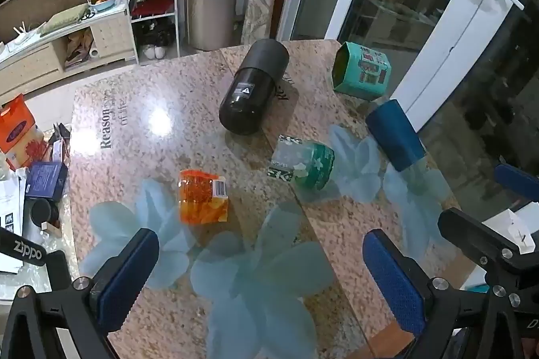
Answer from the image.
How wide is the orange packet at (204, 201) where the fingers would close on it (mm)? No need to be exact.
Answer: 54mm
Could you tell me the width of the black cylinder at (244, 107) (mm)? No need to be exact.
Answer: 67mm
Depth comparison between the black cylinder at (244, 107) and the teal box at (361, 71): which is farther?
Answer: The teal box
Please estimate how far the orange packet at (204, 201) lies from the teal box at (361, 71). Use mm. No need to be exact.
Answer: 352mm
